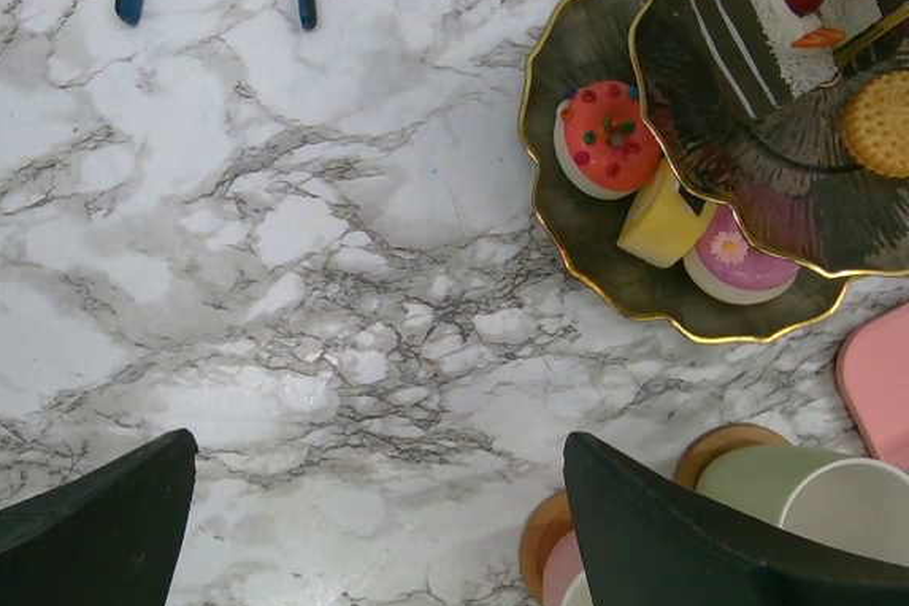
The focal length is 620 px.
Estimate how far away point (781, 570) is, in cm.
6.7
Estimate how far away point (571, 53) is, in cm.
37.8
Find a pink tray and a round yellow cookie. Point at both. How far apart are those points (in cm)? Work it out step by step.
Pink tray: at (874, 351), depth ≈ 40.7 cm
Round yellow cookie: at (874, 119), depth ≈ 27.4 cm
Difference across the image ≈ 14.2 cm
Depth difference = 40.7 − 27.4 = 13.3 cm
Straight-line distance = √(difference across the image² + depth difference²) = √(14.2² + 13.3²) = 19.5 cm
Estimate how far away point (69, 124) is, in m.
0.389
